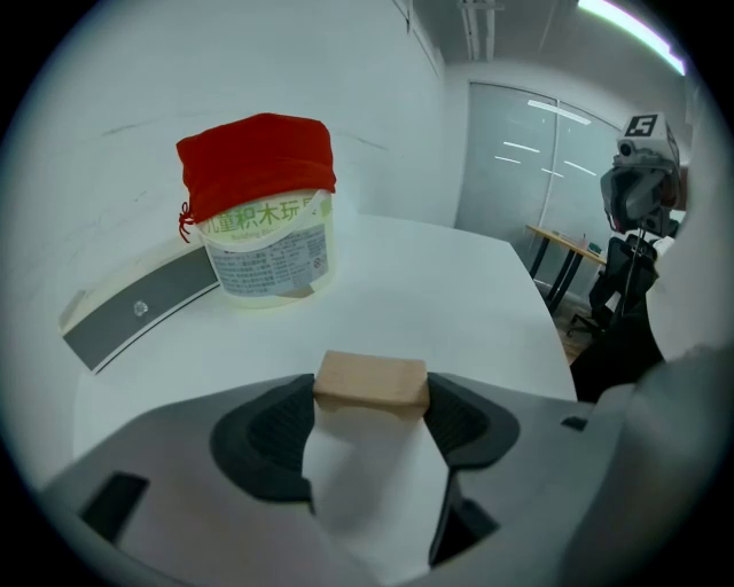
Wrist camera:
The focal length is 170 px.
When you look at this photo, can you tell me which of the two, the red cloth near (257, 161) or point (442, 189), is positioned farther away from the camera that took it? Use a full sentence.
Between point (442, 189) and the red cloth near (257, 161), the one that lies farther from the camera is point (442, 189).
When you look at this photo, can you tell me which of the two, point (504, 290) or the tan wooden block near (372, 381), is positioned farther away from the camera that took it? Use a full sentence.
Between the tan wooden block near (372, 381) and point (504, 290), the one that lies farther from the camera is point (504, 290).
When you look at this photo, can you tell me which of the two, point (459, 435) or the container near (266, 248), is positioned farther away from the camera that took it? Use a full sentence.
Between the container near (266, 248) and point (459, 435), the one that lies farther from the camera is the container near (266, 248).
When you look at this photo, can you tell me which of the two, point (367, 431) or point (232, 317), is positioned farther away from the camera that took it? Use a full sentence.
Between point (232, 317) and point (367, 431), the one that lies farther from the camera is point (232, 317).
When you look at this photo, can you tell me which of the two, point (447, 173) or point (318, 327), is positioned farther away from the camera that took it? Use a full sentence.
Between point (318, 327) and point (447, 173), the one that lies farther from the camera is point (447, 173).
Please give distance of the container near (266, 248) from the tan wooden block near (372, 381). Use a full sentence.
The estimated distance from the tan wooden block near (372, 381) to the container near (266, 248) is 0.143 m.
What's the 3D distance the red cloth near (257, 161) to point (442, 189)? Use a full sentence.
The 3D distance between the red cloth near (257, 161) and point (442, 189) comes to 2.234 m.
